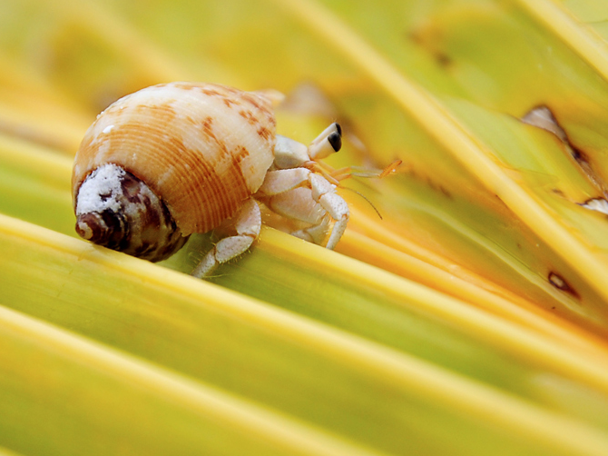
Looking at this photo, what's the depth of the snail shell at 170,164? Give it in cm. A rough figure will do. Write numbers in words.

Seven centimetres

Looking at this photo, what's the depth of the point at 594,156? Give it in cm. A rough figure will do. Write numbers in words.

Seven centimetres

Looking at this photo, what's the depth of the point at 413,113? Give it in cm. A rough figure will do. Write numbers in words.

Seven centimetres

Looking at this photo, what's the depth of the point at 181,420? Give it in cm. A rough figure will do. Write numbers in words.

Six centimetres

Looking at this photo, what's the depth of the point at 563,142? Give it in cm. A rough figure will do. Write numbers in words.

Seven centimetres

Work out how far the point at 563,142 is from the snail shell at 170,164. Give it in cm. A rough figure will do. Write numbers in words.

Four centimetres

